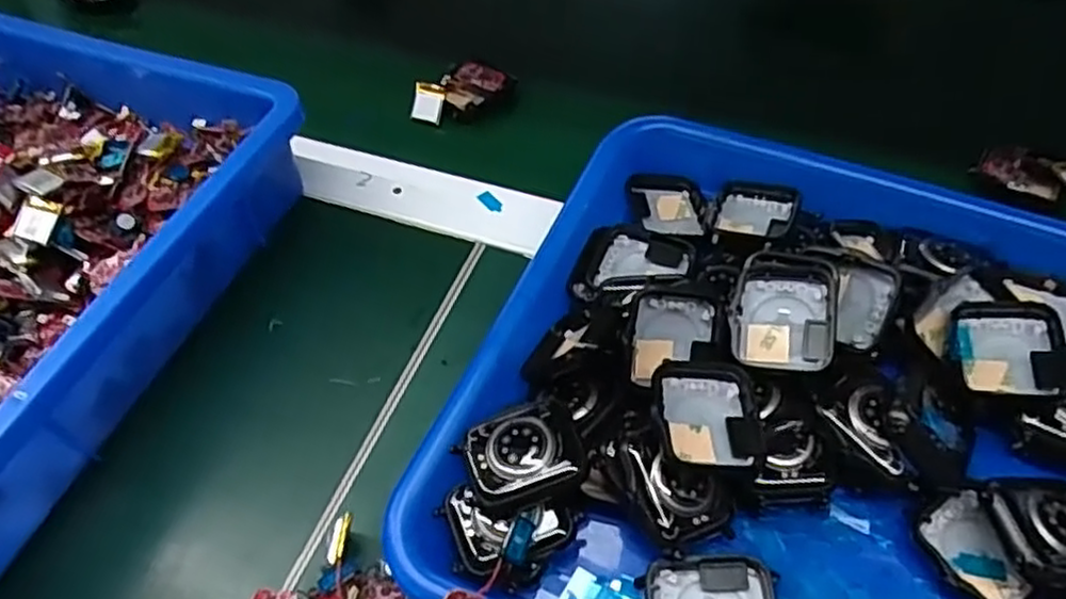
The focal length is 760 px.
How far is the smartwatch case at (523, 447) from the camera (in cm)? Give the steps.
Endpoints: (471, 481), (580, 437)
Physical size ≈ 4.2 cm
Apparent size = √((580 - 471)² + (481 - 437)²) = 118 px
Depth = focal length × physical size / apparent size = 760 × 4.2 / 118 = 27.1 cm
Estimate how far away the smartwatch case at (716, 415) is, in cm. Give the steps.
Endpoints: (653, 415), (757, 415)
Physical size ≈ 3.7 cm
Apparent size = 757 - 653 = 104 px
Depth = focal length × physical size / apparent size = 760 × 3.7 / 104 = 27.0 cm
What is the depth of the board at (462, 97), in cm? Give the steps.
Endpoints: (409, 118), (510, 75)
Physical size ≈ 6.5 cm
Apparent size = √((510 - 409)² + (118 - 75)²) = 110 px
Depth = focal length × physical size / apparent size = 760 × 6.5 / 110 = 44.9 cm
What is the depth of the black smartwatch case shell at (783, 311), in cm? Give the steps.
Endpoints: (780, 252), (780, 370)
Physical size ≈ 4.5 cm
Apparent size = 370 - 252 = 118 px
Depth = focal length × physical size / apparent size = 760 × 4.5 / 118 = 29.0 cm
